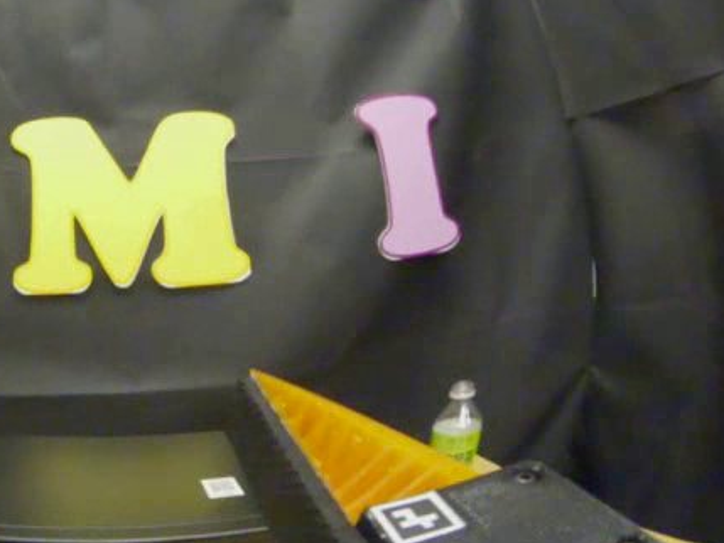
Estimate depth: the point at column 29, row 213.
~0.681 m
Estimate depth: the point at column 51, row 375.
~0.677 m
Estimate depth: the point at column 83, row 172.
~0.716 m
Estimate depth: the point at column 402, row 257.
~0.910 m
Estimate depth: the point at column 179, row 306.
~0.765 m
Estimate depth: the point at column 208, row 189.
~0.795 m
